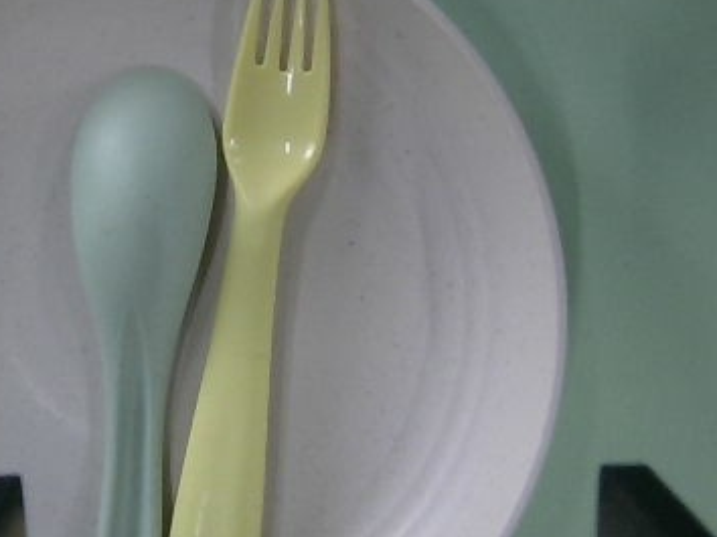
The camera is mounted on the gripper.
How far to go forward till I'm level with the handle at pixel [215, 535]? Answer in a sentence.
Along the gripper's pointing direction, the handle at pixel [215, 535] lies ahead of the fingertips by 0.064 meters.
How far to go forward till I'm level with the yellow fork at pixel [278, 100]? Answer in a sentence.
Along the gripper's pointing direction, the yellow fork at pixel [278, 100] lies ahead of the fingertips by 0.084 meters.
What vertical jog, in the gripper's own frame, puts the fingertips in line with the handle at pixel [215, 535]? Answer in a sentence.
The gripper's vertical error to the handle at pixel [215, 535], expressed in its own frame, is 0.042 meters down.
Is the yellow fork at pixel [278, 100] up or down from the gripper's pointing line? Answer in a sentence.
To aim directly at the yellow fork at pixel [278, 100], the end effector must shift, in its own frame, up.
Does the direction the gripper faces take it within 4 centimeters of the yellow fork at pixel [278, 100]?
No
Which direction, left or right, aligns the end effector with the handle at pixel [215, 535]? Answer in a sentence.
For alignment with the handle at pixel [215, 535], the direction of travel is left.
